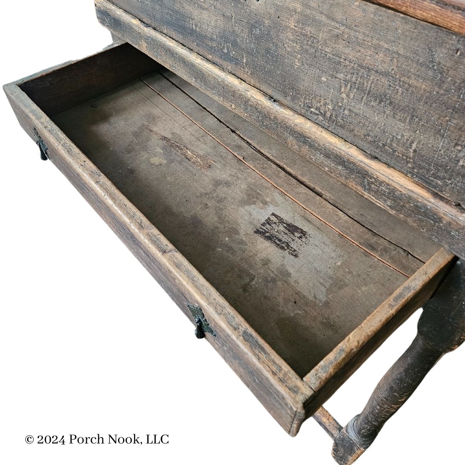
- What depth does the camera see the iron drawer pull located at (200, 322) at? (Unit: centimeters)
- Around 116.7 centimeters.
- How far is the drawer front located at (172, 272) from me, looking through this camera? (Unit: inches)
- Maybe 45.6 inches.
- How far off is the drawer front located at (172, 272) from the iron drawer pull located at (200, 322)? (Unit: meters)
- approx 0.088 meters
